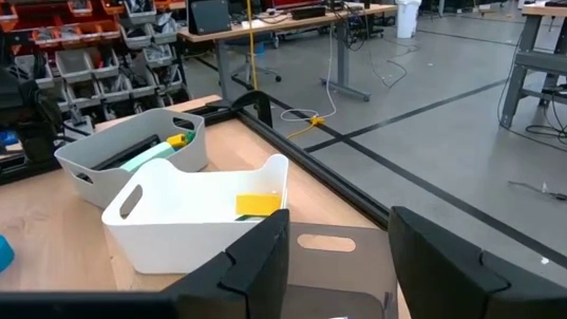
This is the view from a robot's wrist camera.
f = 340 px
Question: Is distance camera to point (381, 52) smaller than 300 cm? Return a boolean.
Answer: False

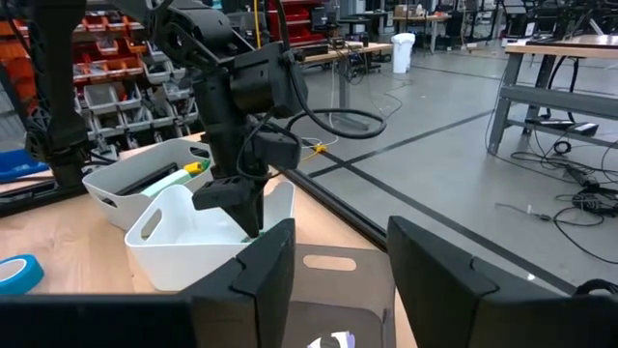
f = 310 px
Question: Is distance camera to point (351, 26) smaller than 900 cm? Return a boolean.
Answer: True

